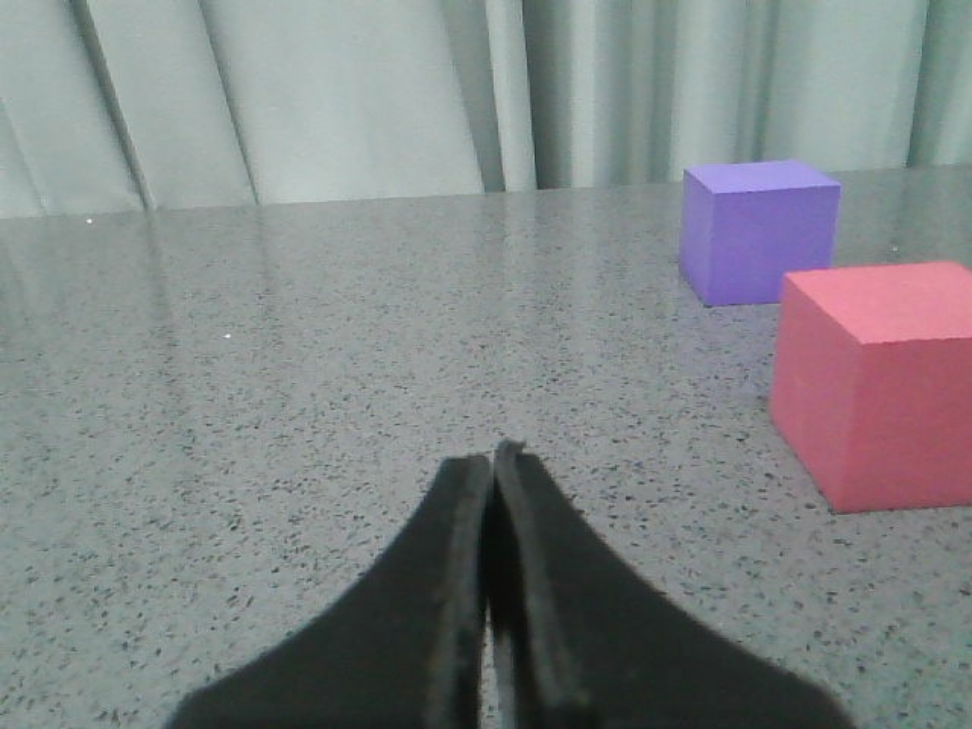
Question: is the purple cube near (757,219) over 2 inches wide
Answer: Yep.

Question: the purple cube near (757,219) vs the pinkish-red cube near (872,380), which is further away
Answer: purple cube

